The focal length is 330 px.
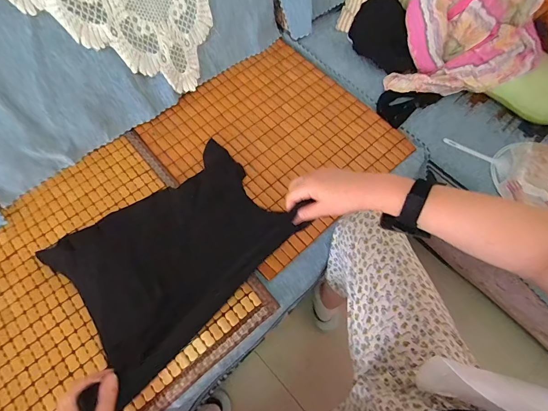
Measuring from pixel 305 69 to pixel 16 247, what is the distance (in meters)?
0.781

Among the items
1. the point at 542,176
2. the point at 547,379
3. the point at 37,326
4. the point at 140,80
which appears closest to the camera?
the point at 37,326

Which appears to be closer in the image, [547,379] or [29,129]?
[29,129]

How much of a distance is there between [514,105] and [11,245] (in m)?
1.226

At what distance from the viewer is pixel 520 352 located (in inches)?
39.72

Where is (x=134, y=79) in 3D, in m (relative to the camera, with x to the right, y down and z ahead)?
(-0.298, -0.271, 0.711)

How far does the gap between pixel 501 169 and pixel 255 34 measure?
0.716m

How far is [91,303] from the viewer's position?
58.5cm

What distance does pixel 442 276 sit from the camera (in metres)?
1.101

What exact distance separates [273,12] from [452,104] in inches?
21.58

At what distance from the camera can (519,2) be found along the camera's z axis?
2.590ft

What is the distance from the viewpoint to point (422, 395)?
0.449 meters

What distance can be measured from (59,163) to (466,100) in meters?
1.032

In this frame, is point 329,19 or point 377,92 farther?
point 329,19

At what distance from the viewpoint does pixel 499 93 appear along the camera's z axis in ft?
2.860

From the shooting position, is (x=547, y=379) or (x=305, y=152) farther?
(x=547, y=379)

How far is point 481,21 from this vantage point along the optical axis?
2.688ft

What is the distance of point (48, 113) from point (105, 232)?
0.251 meters

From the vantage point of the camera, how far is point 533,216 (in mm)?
357

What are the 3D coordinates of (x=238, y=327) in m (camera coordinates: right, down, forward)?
(-0.065, 0.223, 0.617)

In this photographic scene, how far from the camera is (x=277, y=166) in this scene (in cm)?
76.9

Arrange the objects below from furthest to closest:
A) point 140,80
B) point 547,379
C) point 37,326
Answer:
point 547,379, point 140,80, point 37,326

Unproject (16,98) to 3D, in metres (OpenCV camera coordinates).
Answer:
(-0.461, -0.193, 0.598)
